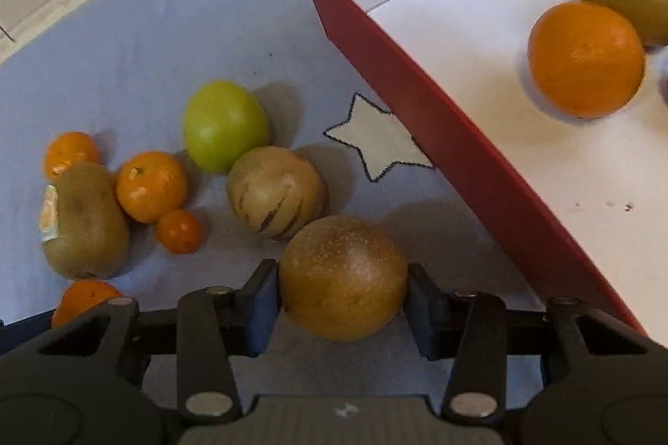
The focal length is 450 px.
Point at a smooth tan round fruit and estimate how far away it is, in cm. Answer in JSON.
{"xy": [343, 274], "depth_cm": 11.9}
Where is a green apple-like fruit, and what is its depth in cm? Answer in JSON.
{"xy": [225, 121], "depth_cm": 21.1}
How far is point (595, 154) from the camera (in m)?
0.193
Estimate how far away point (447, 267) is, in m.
0.186
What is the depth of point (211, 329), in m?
0.078
